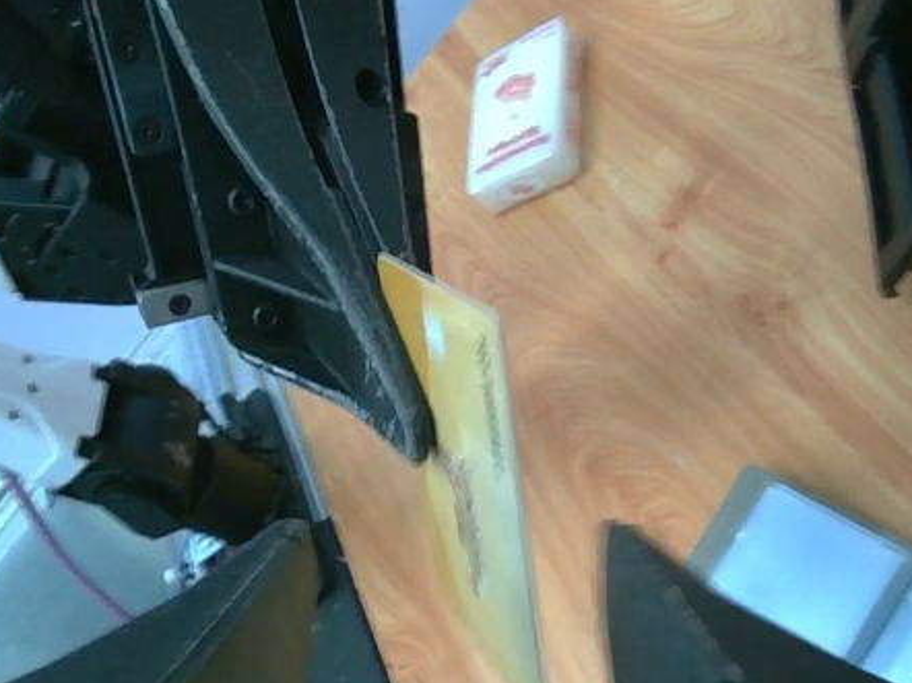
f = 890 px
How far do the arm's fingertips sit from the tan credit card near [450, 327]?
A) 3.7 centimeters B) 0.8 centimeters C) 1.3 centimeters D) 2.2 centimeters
A) 3.7 centimeters
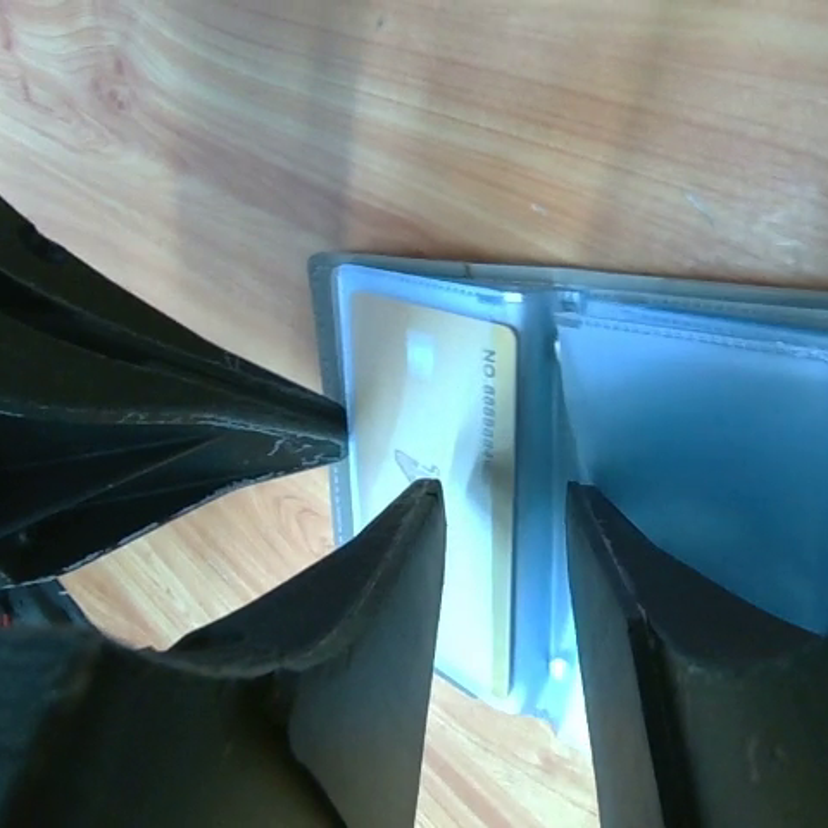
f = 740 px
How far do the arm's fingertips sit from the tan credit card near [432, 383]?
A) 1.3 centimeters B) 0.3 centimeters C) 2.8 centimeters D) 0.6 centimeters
C) 2.8 centimeters
